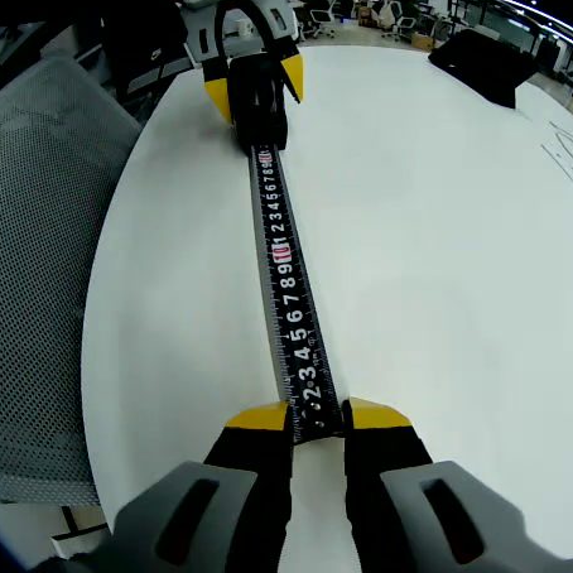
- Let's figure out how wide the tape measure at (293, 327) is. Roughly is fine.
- About 3 centimetres.
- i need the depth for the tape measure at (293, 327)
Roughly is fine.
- About 14 centimetres.
